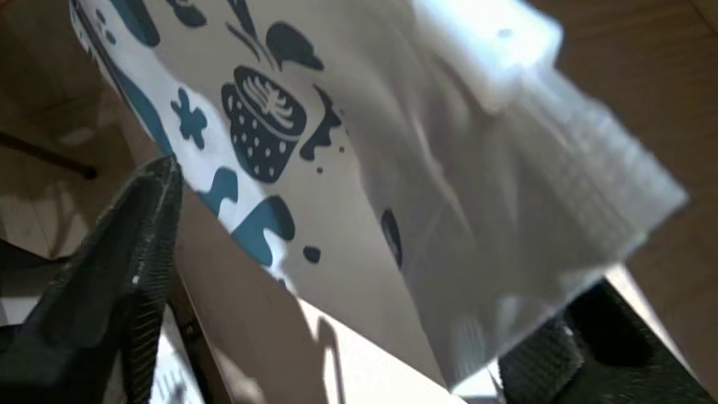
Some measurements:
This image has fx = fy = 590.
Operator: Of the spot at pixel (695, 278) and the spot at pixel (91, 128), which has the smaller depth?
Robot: the spot at pixel (695, 278)
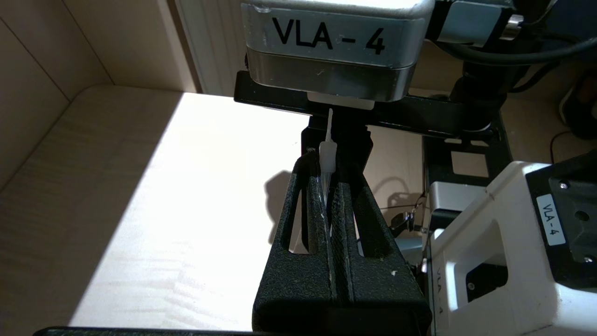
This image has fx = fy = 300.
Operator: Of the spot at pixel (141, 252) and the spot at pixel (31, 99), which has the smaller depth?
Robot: the spot at pixel (141, 252)
